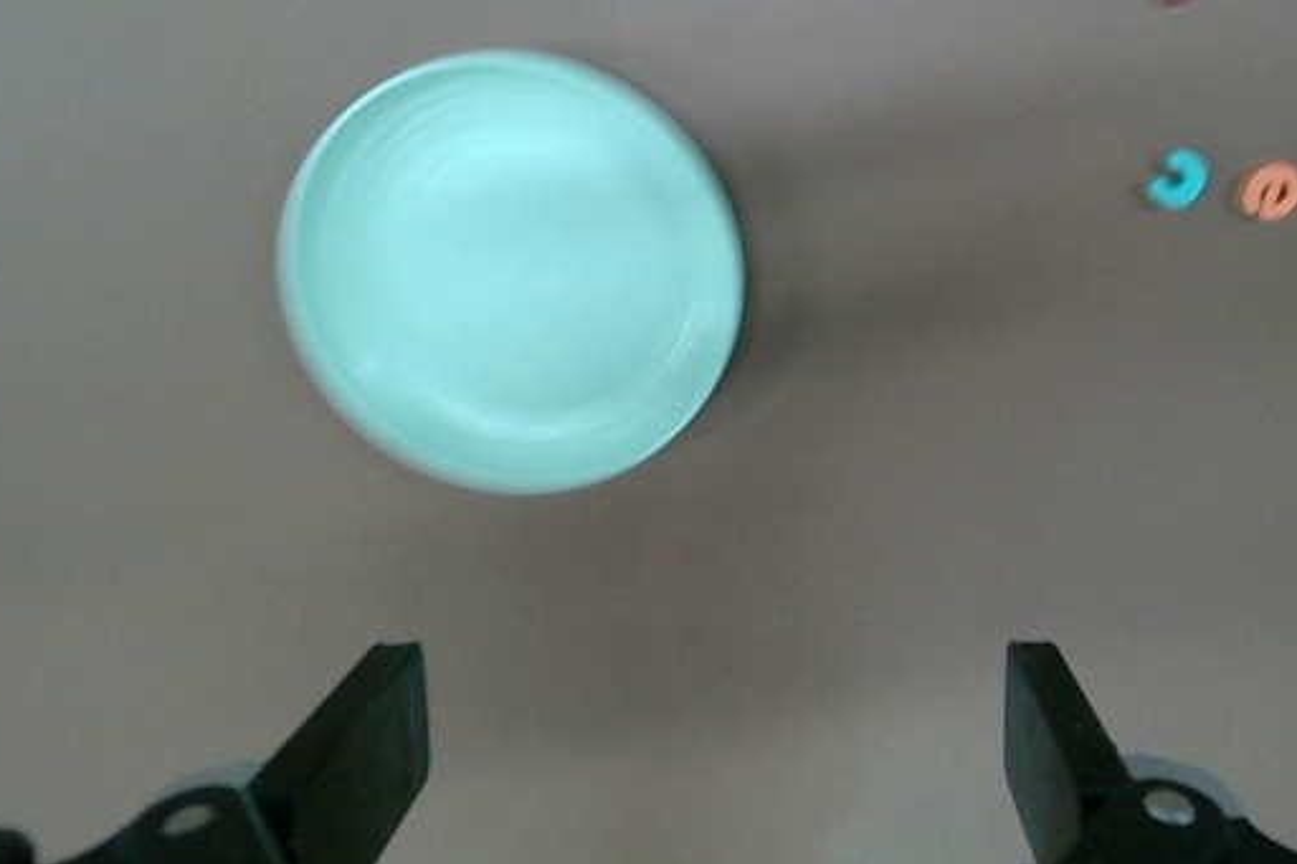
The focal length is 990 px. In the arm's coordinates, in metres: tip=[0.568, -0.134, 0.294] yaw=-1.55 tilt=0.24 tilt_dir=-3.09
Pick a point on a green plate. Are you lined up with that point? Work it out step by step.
Green plate: pixel (510, 257)
Where the gripper would land: (750, 216)
Gap right in the picture ≈ -0.108 m
Gap up in the picture ≈ -0.015 m
Picture right, in the arm's axes = (cos(yaw), sin(yaw)) = (cos(-1.55), sin(-1.55)) = (0.021, -1.000)
Picture up, in the arm's axes = (-sin(yaw), cos(yaw)) = (1.000, 0.021)
Move = gap right × picture right + gap up × picture up = -0.108 × (0.021, -1.000) + (-0.015) × (1.000, 0.021) = (-0.017, 0.108) m
New position = tip + move = (0.568, -0.134) + (-0.017, 0.108) = (0.551, -0.026) m
Distance to move = √((-0.017)² + 0.108²) = 0.109 m
Lined up (within 0.02 m)? 0.109 ≥ 0.02, so no
